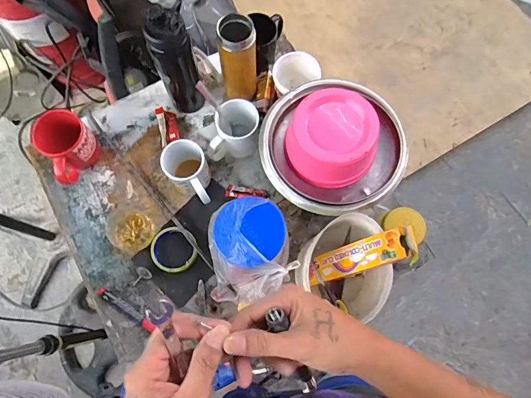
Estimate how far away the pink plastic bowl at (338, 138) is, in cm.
64.7
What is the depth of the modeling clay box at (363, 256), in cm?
61.4
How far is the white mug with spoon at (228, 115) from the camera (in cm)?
72.5
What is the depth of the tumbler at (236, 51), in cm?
71.8
